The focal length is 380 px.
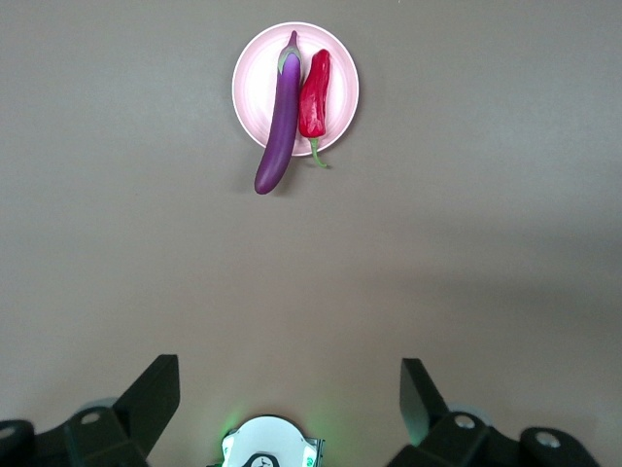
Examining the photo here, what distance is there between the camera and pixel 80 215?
2.196 ft

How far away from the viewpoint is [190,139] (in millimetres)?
631

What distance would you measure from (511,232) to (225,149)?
19.89 inches

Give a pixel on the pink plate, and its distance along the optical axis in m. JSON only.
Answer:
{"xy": [254, 88], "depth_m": 0.599}

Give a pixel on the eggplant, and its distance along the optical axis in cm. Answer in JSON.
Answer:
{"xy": [278, 121], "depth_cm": 56.1}

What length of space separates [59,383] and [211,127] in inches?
23.48

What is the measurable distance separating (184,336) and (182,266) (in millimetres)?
139

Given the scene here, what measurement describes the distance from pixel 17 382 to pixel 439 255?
33.92 inches

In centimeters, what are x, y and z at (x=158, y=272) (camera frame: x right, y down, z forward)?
(-28.4, 6.4, 68.7)

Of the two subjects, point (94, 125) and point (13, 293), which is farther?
point (13, 293)

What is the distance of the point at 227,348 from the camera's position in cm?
71.4

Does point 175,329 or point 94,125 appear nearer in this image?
point 94,125

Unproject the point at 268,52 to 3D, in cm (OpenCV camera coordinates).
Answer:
(-7.1, -29.0, 58.6)

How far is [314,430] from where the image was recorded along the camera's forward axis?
2.446ft

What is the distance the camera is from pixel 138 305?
2.307 ft

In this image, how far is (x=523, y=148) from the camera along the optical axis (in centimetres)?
60.9

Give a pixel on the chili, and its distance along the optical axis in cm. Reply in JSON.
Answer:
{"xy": [314, 91], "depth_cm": 56.5}

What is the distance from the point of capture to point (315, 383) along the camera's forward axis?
72.2 centimetres

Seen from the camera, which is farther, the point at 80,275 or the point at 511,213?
the point at 80,275

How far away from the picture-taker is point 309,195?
643mm
